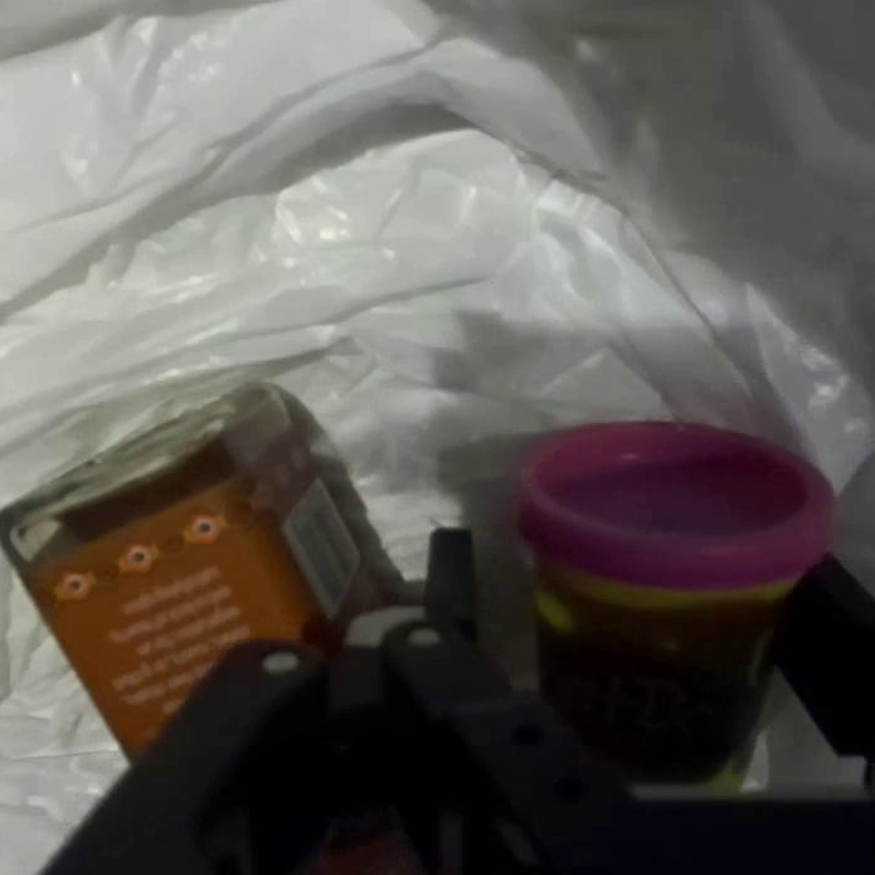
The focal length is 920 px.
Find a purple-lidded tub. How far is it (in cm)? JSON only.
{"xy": [671, 642], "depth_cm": 13.8}
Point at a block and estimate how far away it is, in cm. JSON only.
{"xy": [186, 604], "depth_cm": 14.4}
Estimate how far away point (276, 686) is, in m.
0.11
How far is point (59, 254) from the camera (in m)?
0.17
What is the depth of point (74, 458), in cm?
17.9
